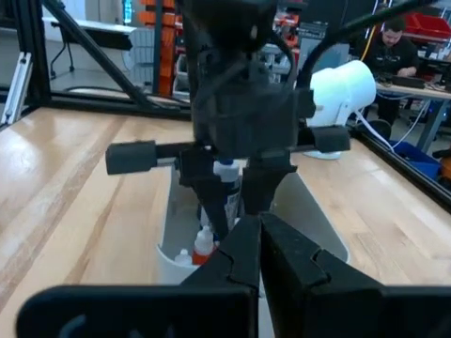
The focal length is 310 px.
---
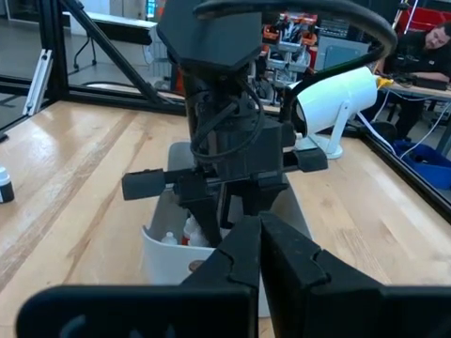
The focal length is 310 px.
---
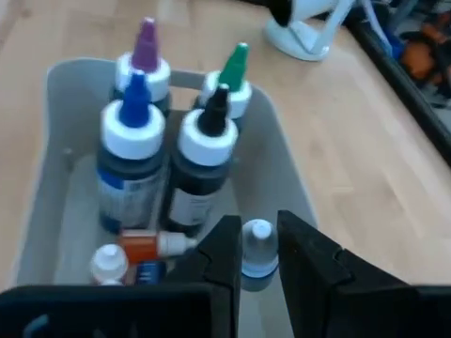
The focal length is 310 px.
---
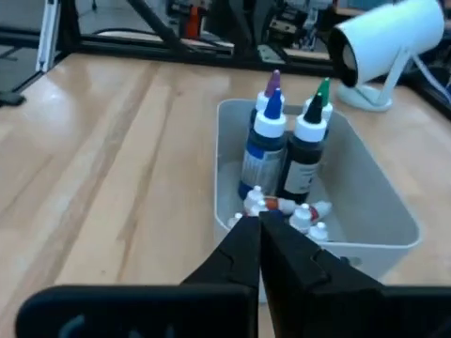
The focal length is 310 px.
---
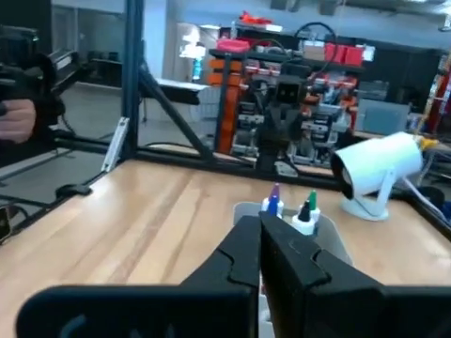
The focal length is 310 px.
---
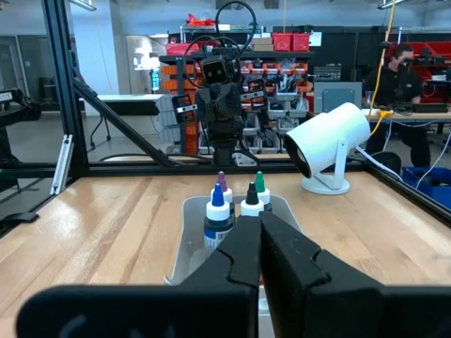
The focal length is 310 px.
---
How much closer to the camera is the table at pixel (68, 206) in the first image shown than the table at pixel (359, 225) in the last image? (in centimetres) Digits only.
14.5

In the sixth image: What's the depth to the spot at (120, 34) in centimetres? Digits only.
445.6

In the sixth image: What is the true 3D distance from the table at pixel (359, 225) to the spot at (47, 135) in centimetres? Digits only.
425.9

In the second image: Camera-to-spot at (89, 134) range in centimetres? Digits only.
55.5

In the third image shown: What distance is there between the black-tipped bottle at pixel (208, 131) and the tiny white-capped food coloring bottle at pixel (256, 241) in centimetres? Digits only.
6.7

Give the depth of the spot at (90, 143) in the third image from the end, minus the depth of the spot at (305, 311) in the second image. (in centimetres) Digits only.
31.9

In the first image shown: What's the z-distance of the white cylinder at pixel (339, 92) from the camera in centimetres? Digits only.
53.6

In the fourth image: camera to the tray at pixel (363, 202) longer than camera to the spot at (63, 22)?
No.

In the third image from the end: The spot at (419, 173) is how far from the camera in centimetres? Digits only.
40.1

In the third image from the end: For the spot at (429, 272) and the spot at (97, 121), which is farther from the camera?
spot at (97, 121)

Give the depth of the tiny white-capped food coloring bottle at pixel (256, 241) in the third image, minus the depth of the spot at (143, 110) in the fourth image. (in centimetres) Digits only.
-36.3

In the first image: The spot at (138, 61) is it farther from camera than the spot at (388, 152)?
Yes.

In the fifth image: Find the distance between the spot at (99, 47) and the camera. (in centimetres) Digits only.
452.0

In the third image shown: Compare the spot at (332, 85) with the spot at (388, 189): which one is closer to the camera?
spot at (388, 189)

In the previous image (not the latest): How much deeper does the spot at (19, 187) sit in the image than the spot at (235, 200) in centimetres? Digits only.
169.7

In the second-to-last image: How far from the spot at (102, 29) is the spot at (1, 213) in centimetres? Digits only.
478.9

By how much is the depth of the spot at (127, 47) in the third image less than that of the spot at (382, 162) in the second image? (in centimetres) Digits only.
29.3

